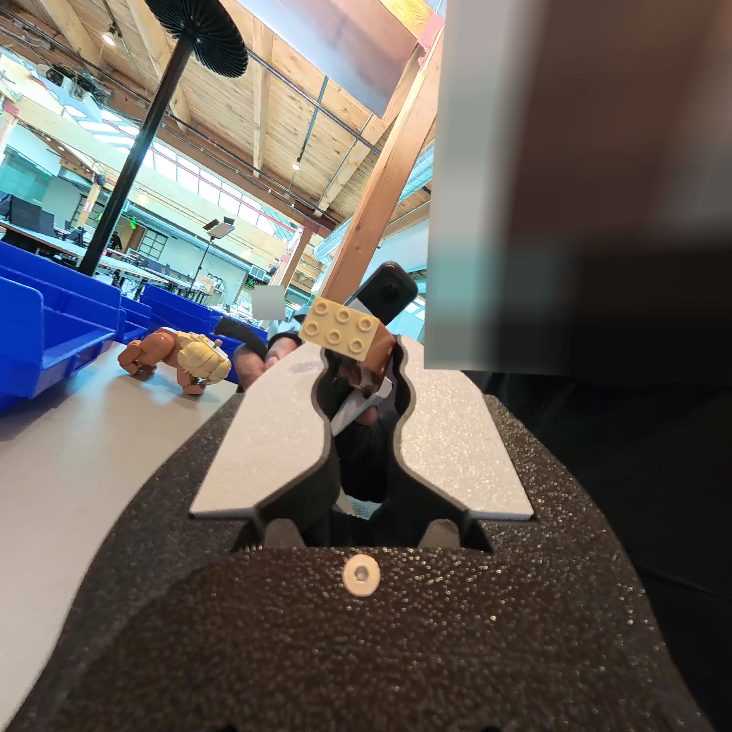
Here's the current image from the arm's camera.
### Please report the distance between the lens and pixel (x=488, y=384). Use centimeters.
It's 31.3 centimeters away.

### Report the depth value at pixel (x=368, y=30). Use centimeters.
Roughly 184.4 centimeters from the viewpoint.

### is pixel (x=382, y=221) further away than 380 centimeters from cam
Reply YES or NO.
NO

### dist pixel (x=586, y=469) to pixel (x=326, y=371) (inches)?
Somewhere around 7.6 inches.

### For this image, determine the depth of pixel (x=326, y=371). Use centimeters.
It's 10.2 centimeters away.

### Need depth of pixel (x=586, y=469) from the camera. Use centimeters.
Estimated at 19.7 centimeters.

